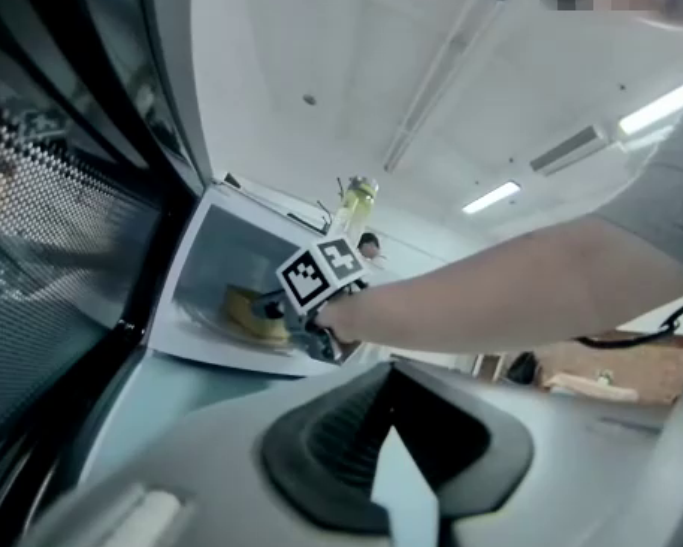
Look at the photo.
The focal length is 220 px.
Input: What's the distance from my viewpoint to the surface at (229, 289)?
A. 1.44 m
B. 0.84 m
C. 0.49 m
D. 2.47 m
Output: C.
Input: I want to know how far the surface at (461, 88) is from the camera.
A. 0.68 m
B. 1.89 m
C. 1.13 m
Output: B.
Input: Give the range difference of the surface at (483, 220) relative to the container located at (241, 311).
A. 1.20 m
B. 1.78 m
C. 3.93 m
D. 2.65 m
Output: C.
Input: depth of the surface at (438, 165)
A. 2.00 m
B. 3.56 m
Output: B.
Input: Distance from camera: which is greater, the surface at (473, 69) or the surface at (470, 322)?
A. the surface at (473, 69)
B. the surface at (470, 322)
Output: A.
